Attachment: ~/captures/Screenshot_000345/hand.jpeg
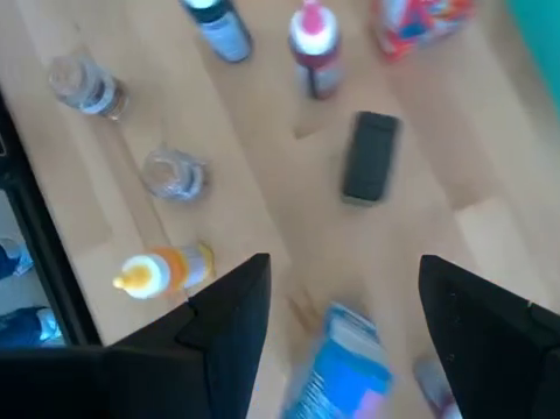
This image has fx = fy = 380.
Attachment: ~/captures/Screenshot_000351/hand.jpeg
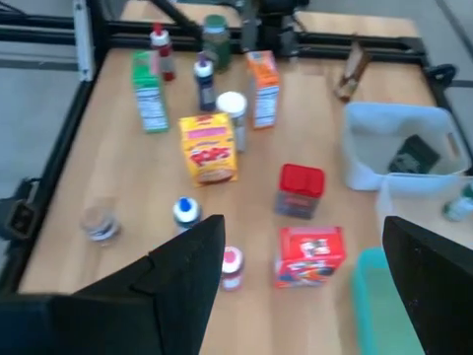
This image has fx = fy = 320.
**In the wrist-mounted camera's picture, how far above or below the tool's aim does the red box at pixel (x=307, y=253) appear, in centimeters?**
down by 15.2 cm

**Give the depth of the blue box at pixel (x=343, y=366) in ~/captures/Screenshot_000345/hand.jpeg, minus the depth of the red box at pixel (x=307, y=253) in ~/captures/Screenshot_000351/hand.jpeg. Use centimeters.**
-16.0 cm

